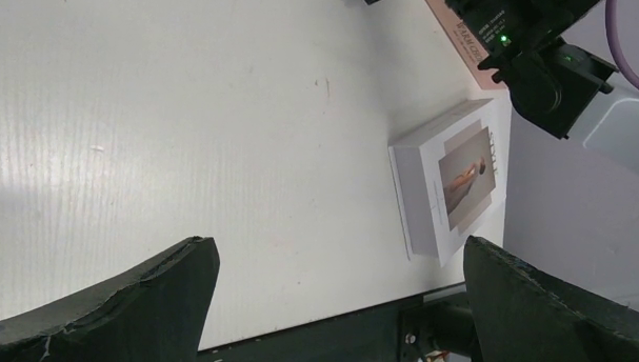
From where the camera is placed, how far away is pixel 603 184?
2.479ft

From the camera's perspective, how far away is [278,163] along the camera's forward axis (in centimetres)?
41.1

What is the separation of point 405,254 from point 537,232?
406 millimetres

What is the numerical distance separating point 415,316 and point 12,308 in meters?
0.45

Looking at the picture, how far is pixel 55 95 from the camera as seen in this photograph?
279 millimetres

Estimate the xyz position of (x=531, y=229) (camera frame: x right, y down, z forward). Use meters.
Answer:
(0.406, 0.094, 0.846)

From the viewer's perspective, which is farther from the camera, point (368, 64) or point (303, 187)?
point (368, 64)

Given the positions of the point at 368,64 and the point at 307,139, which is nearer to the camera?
the point at 307,139

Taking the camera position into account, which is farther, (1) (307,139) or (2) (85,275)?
(1) (307,139)

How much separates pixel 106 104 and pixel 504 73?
0.32 m

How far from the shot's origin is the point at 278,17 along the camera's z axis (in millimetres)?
406

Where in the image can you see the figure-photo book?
(450,183)

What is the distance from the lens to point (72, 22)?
0.28m

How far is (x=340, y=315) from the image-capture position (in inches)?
19.10

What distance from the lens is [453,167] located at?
56.2 centimetres

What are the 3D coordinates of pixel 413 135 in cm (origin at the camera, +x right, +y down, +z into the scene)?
(11.4, -5.5, 54.9)

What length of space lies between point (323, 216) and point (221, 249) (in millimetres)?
122

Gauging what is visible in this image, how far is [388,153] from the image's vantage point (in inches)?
21.03
